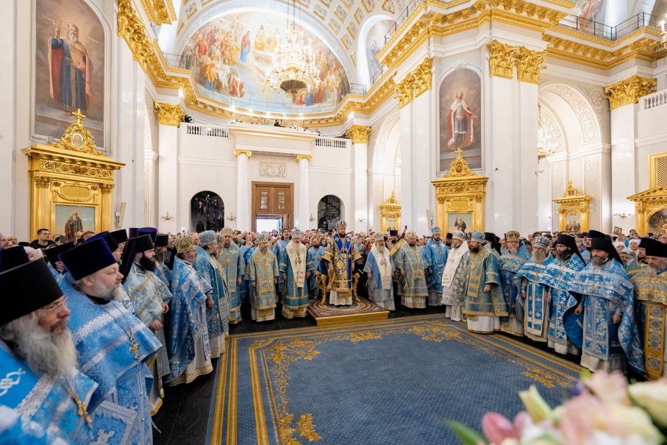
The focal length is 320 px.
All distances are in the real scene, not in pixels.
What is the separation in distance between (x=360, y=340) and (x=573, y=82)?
15.9 metres

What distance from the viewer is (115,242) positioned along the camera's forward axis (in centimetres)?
295

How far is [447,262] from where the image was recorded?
23.3 ft

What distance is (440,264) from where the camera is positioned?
839 cm

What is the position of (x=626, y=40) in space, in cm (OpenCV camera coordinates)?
(1261, -781, 1392)

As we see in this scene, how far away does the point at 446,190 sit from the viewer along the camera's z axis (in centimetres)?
1219

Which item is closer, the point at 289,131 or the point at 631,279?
the point at 631,279

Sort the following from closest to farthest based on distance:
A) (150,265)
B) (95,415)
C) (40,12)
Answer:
(95,415)
(150,265)
(40,12)

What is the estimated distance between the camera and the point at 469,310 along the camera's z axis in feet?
20.0

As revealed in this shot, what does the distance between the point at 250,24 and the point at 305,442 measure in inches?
927

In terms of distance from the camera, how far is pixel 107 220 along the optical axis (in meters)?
8.79

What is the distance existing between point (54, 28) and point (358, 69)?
1565 cm

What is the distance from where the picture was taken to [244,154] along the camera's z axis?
17.3 metres

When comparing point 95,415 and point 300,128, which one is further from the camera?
point 300,128

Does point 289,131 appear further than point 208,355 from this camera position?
Yes

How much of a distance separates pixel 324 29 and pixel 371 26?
3.98 m

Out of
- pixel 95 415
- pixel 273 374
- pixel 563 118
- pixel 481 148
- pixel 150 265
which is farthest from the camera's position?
pixel 563 118

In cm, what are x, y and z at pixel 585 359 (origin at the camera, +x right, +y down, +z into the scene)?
(352, 191, 448)

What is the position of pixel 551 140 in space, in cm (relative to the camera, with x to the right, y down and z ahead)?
(1147, -433, 1701)

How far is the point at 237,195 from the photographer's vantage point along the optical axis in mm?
17322

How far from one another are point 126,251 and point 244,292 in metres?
5.25

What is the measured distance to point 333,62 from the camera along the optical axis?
22050 millimetres

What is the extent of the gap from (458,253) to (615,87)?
1425cm
